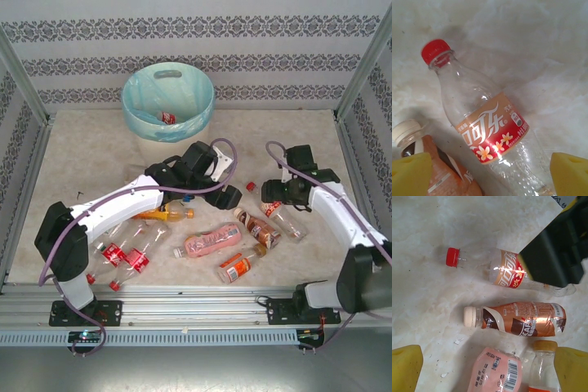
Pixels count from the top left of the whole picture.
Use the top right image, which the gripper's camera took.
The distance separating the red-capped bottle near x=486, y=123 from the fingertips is 47 millimeters.
